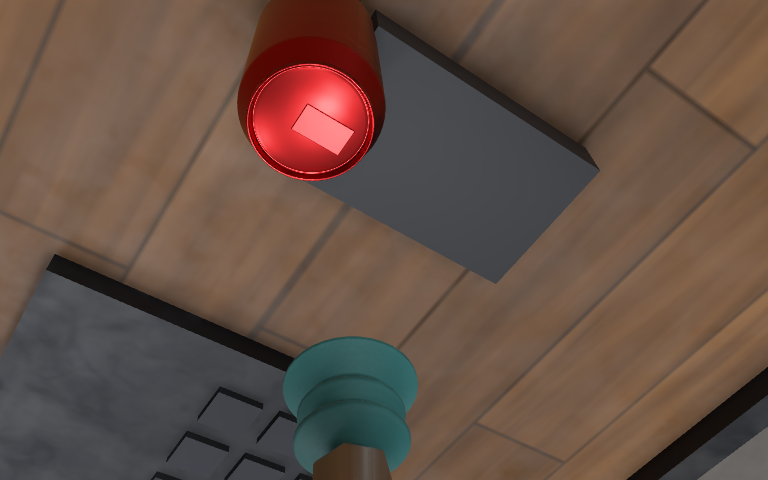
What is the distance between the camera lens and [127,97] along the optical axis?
16.49 inches

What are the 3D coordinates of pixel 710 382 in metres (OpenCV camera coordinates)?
(0.264, 0.115, 0.580)

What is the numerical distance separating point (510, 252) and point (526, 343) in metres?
0.114

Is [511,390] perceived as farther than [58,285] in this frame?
Yes

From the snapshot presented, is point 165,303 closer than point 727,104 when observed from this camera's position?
No

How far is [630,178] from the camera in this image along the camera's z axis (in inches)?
18.46

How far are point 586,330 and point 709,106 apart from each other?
0.186 metres

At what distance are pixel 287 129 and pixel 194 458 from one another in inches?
13.74

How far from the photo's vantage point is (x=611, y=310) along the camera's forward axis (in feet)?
1.744

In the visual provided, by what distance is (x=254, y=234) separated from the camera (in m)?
0.477

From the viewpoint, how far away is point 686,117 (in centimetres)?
44.7

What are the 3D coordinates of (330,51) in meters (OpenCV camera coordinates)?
(-0.022, -0.079, 0.299)

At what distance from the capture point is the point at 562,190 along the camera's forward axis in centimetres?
43.6

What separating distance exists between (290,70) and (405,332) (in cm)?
27.9

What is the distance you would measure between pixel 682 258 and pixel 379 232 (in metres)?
0.217

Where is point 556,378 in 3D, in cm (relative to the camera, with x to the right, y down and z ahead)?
(13.7, 11.0, 56.8)

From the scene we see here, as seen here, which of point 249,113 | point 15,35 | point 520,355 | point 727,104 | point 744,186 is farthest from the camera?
point 520,355

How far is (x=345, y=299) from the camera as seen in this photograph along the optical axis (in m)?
0.511

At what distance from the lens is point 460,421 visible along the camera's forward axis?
589 millimetres

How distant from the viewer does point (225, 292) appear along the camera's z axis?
0.502 metres

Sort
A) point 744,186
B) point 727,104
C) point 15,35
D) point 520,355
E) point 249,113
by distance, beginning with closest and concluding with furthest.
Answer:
point 249,113 → point 15,35 → point 727,104 → point 744,186 → point 520,355

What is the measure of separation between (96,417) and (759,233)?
0.498 meters

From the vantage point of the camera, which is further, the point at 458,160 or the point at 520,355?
the point at 520,355
